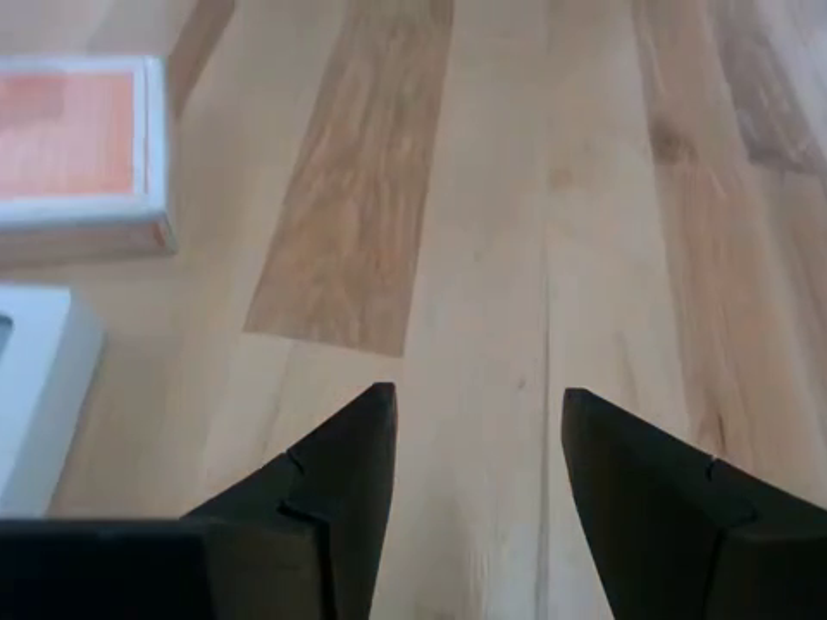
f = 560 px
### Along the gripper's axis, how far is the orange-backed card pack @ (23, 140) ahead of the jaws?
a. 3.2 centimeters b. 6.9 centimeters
b

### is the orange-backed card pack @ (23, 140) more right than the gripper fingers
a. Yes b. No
b

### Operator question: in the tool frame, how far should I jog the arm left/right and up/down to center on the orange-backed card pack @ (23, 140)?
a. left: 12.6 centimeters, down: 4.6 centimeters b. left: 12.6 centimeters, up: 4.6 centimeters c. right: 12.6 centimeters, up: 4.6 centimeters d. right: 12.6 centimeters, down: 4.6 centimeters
b

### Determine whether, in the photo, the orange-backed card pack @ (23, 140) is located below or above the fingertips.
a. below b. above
b

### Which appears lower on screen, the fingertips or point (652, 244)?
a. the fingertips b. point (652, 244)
a

